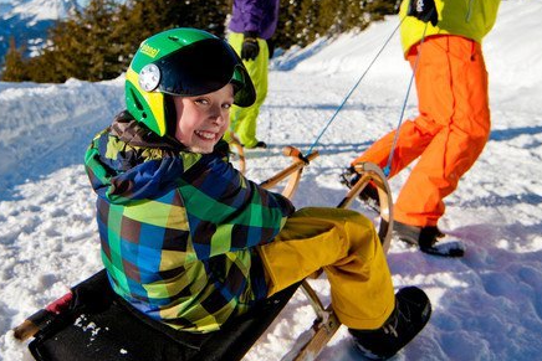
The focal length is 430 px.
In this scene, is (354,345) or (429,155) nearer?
(354,345)

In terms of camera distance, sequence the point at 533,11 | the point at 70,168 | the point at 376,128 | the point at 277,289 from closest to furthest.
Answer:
the point at 277,289 → the point at 70,168 → the point at 376,128 → the point at 533,11

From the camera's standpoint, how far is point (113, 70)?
21.4 metres

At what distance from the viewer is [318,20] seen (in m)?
39.7

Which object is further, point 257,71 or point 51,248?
point 257,71

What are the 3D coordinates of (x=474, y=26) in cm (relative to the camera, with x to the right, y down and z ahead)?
(155, -128, 360)

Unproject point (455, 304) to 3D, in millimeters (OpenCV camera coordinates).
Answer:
(1081, 716, 3179)

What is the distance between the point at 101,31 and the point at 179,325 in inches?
896

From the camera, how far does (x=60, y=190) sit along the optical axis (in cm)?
450

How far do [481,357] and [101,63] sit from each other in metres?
22.3

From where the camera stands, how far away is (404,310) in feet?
8.93

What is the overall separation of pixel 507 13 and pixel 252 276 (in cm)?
1756

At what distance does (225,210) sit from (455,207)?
318cm

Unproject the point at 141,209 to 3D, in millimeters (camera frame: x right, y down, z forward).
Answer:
(-546, 103, 1699)

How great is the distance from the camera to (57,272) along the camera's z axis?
3.18 metres

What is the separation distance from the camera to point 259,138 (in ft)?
22.4

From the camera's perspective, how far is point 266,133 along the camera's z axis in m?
7.17

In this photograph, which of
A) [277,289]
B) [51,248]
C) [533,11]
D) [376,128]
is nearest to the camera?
[277,289]

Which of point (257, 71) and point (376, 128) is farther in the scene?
point (376, 128)

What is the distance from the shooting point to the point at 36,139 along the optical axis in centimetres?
588

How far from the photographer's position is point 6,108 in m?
6.00

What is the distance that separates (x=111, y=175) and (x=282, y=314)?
1730 mm

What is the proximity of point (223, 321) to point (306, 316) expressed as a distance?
1.04 m
